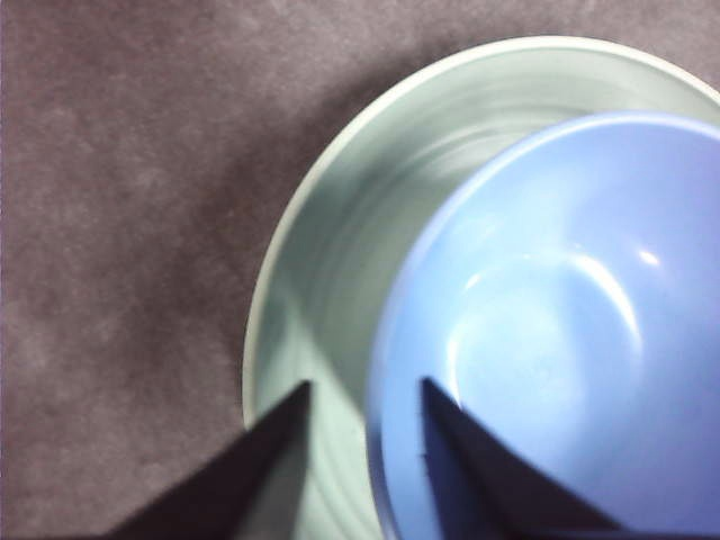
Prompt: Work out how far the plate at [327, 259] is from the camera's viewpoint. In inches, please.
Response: Estimated at 6.0 in.

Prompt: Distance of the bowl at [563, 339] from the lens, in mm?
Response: It's about 161 mm away.

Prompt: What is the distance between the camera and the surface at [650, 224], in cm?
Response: Estimated at 14.8 cm.

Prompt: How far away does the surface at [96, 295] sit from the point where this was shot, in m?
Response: It's roughly 0.148 m from the lens.

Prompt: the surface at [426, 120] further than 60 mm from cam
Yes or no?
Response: Yes.

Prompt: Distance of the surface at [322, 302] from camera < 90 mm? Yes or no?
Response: No.

